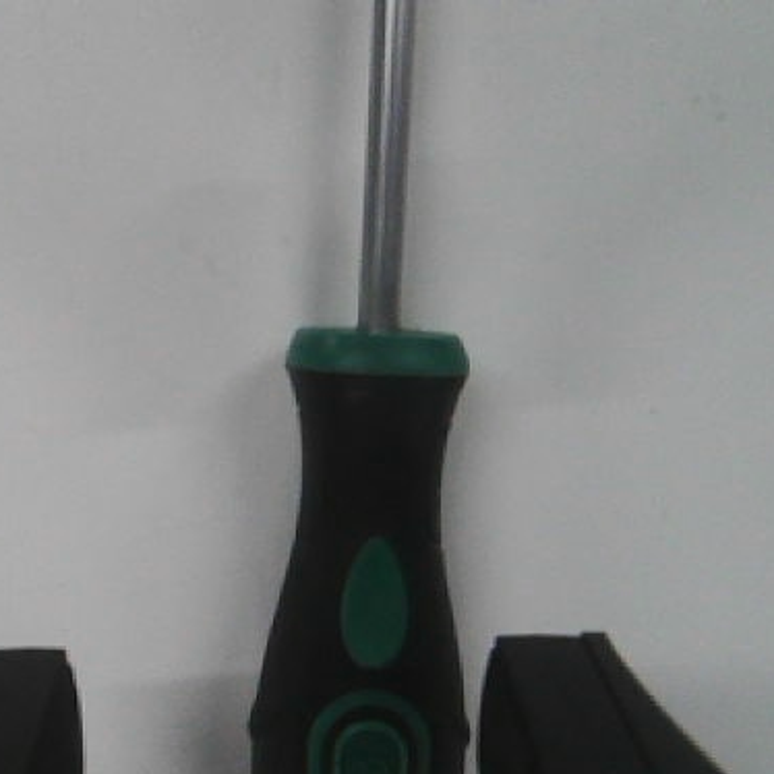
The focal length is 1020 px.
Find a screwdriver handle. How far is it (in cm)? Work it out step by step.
Pixel: (359, 725)
Edge pixels: (265, 660), (457, 664)
Size in the image = √((457 − 265)² + (664 − 660)²) = 192 px
Physical size ≈ 2.8 cm
Depth = focal length × physical size ÷ size in the image = 1020 × 2.8 ÷ 192 = 14.9 cm
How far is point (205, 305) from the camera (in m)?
0.160
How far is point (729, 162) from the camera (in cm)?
16.0
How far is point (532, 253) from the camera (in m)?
0.160
